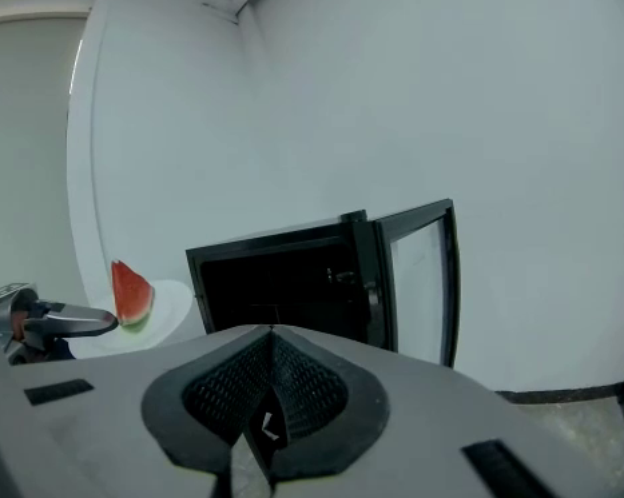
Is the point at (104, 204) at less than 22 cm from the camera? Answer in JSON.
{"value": false}
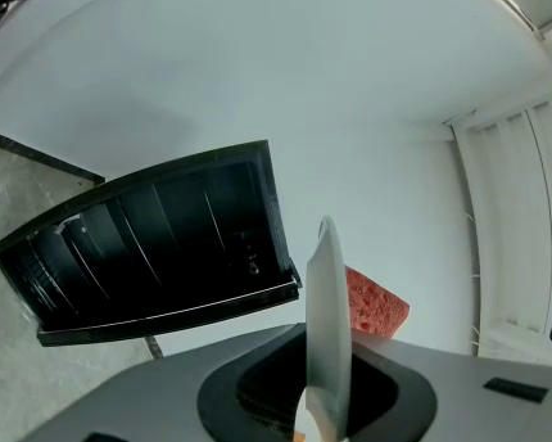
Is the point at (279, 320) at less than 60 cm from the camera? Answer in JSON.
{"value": false}
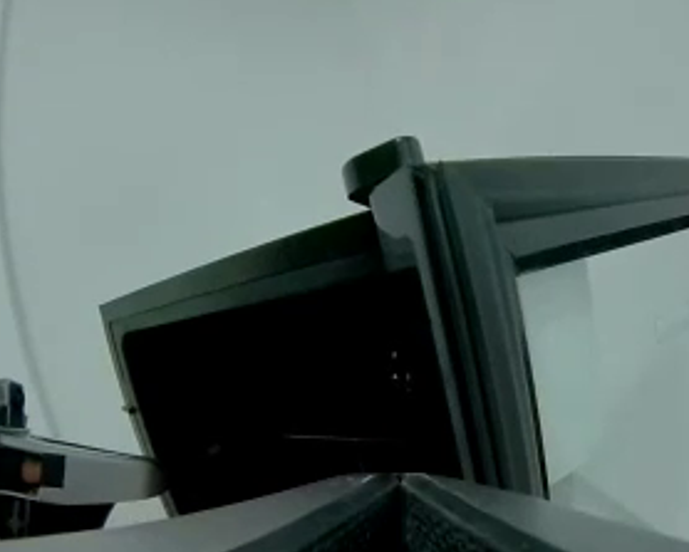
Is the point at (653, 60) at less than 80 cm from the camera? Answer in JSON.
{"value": true}
